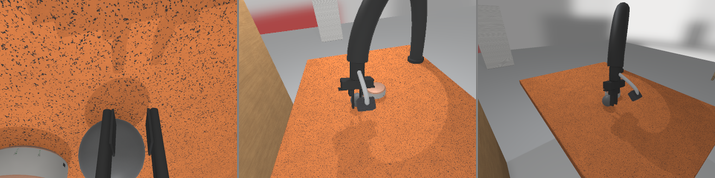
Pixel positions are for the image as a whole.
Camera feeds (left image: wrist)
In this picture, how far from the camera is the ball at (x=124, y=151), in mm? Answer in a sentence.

In this image, the depth of the ball at (x=124, y=151) is roughly 113mm.

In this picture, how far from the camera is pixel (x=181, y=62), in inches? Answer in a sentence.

The z-distance from the camera to pixel (x=181, y=62) is 5.0in.

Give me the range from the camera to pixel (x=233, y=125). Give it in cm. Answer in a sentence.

Pixel (x=233, y=125) lies at roughly 19.2cm from the camera.

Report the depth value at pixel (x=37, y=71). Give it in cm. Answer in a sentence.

Seen from the camera, pixel (x=37, y=71) lies at a depth of 11.7cm.

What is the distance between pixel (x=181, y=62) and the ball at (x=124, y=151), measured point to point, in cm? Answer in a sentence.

The Euclidean distance from pixel (x=181, y=62) to the ball at (x=124, y=151) measures 8.3cm.

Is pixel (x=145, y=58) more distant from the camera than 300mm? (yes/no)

no

